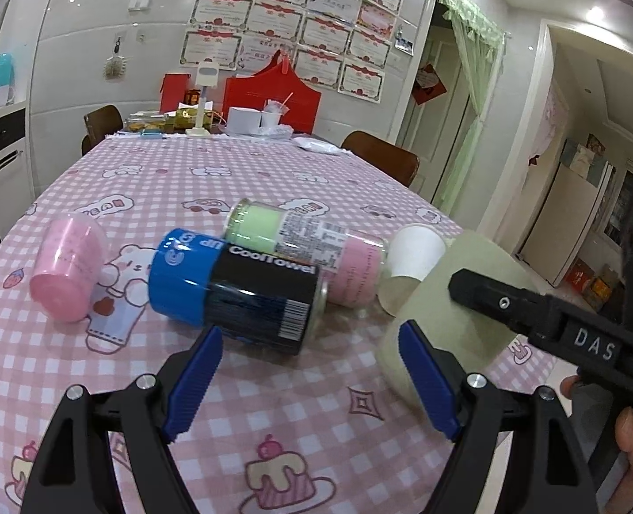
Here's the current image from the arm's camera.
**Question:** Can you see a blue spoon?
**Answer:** No

